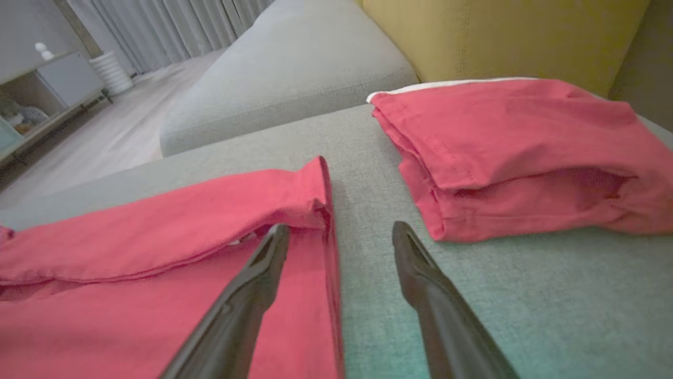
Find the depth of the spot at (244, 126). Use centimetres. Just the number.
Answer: 48.8
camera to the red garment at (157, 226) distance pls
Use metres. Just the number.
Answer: 0.185
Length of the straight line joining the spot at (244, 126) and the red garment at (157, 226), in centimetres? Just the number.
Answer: 35.1
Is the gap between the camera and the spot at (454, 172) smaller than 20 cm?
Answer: yep
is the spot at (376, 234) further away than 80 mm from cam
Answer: yep
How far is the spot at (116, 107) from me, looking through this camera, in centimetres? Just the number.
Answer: 222.4
